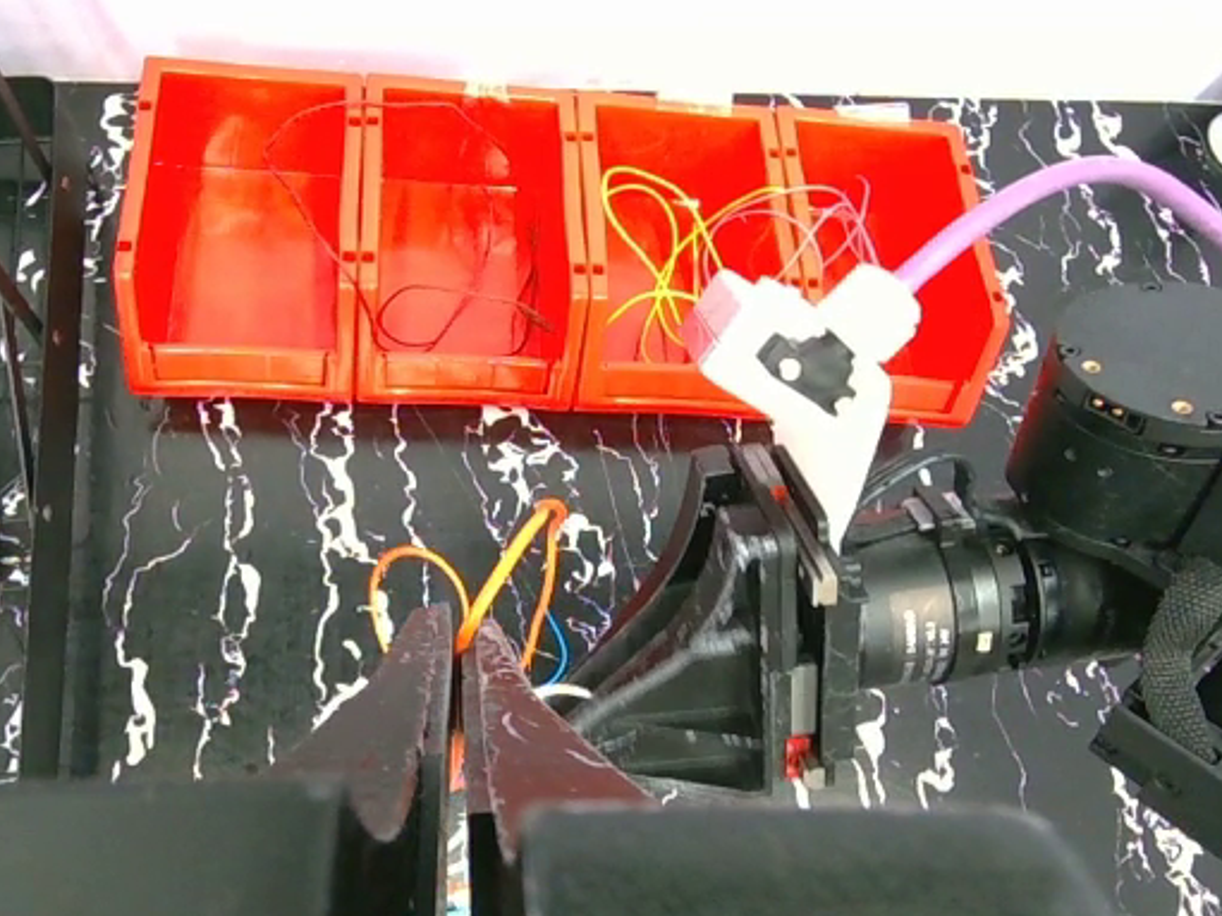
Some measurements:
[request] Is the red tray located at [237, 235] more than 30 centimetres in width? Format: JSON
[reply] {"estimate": false}
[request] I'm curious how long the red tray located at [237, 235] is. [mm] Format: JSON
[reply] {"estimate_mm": 182}
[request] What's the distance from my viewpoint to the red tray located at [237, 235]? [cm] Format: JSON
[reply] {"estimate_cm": 56.1}
